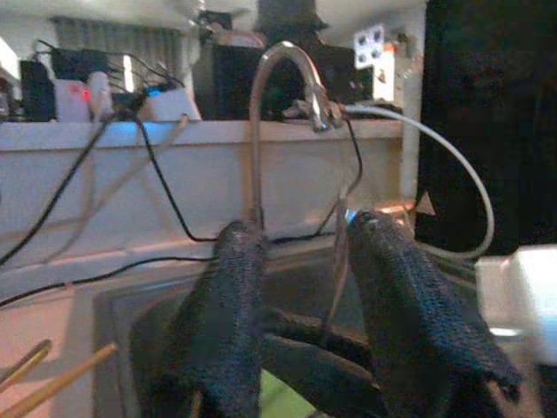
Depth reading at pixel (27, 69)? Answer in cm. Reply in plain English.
Pixel (27, 69) sits about 51cm away.
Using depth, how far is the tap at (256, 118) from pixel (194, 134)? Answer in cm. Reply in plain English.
Close to 10cm.
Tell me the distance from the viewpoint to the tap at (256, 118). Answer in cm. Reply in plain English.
It's about 57cm away.
